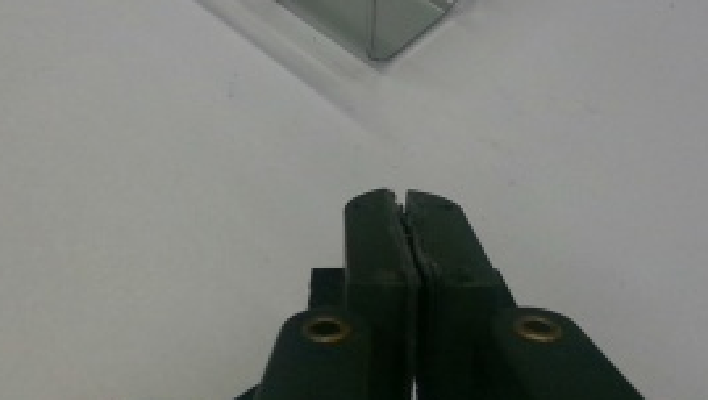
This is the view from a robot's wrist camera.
Depth estimate for the surface at x=75, y=101, please. Measure in cm. Digits only.
Answer:
22.3
Give me the depth of the surface at x=240, y=167. Measure in cm. Digits only.
Answer:
20.5
Measured from the camera, is the surface at x=346, y=393 farther than the surface at x=638, y=280? True or false?
Answer:
false
